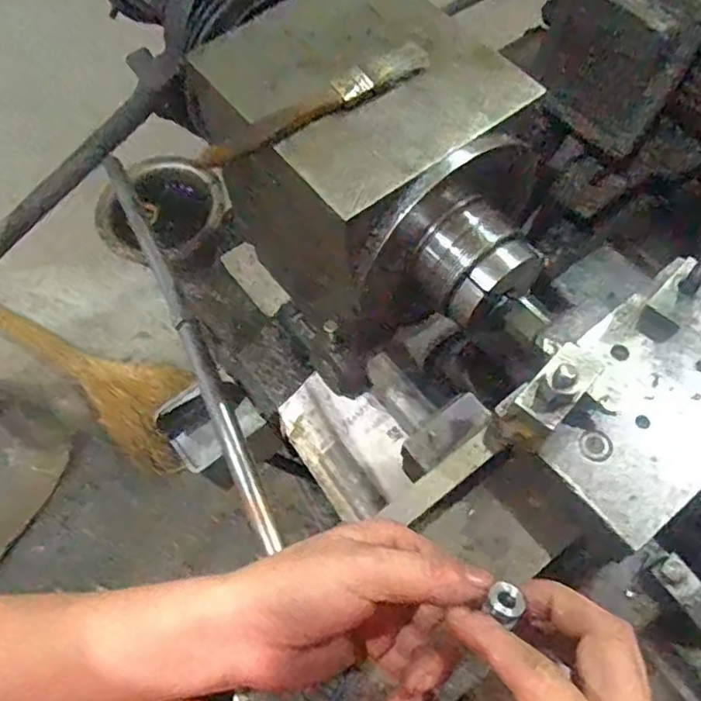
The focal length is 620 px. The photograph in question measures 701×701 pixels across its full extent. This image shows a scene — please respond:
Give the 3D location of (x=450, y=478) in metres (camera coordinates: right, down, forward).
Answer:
(0.063, 0.082, 0.393)

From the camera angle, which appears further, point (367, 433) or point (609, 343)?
point (367, 433)

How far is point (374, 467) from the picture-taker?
1.836 feet

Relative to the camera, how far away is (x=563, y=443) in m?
0.379

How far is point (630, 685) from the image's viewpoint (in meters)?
0.230

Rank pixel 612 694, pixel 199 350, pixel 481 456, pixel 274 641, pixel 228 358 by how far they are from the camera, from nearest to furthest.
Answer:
pixel 612 694, pixel 274 641, pixel 481 456, pixel 199 350, pixel 228 358

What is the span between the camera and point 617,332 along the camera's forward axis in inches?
16.16

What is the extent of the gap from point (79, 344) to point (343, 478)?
1.385 m

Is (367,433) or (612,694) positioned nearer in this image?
(612,694)

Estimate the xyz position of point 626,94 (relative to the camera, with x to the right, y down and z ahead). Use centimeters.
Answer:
(23.7, -22.0, 53.1)

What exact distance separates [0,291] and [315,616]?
1.729 metres

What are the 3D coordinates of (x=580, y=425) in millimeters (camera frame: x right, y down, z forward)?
(143, 47, 385)

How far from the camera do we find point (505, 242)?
386mm

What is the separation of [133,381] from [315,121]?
44.09 inches

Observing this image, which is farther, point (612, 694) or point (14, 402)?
point (14, 402)

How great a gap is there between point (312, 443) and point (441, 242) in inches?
11.03

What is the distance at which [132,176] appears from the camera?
2.196 ft

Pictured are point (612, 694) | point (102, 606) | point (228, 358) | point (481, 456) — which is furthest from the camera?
point (228, 358)

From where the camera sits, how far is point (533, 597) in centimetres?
26.1

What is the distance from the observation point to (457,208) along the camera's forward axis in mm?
385

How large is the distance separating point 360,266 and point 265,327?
0.317 metres

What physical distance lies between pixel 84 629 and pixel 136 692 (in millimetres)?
38

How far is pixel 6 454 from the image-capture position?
1.351 meters
